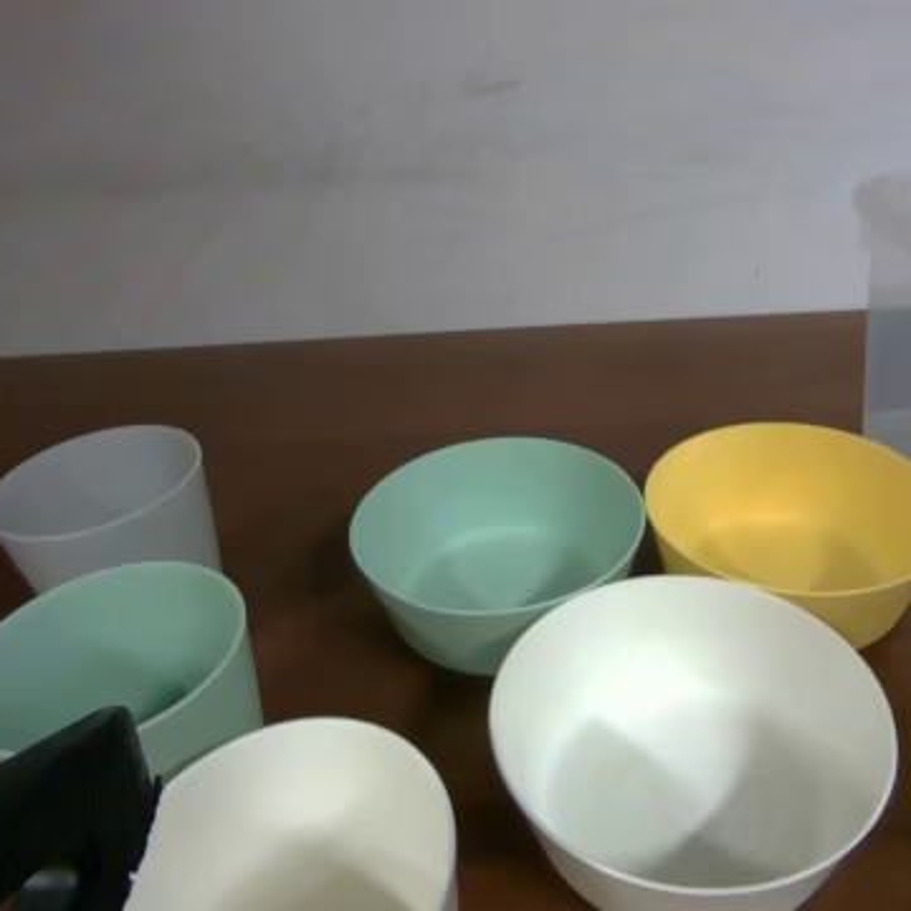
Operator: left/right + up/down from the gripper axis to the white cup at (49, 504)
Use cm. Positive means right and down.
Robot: -19.6, 8.5
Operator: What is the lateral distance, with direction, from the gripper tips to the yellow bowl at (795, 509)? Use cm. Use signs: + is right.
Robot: 11.6
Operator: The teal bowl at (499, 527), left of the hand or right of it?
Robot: left
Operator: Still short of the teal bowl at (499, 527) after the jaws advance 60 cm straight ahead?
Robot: Nope
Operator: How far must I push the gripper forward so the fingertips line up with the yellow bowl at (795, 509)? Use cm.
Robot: 26.8
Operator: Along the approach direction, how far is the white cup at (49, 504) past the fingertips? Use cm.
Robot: 20.8
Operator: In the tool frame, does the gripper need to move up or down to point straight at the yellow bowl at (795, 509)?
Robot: down
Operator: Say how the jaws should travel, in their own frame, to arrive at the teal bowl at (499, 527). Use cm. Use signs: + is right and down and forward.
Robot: -2.4, 13.1, 26.7
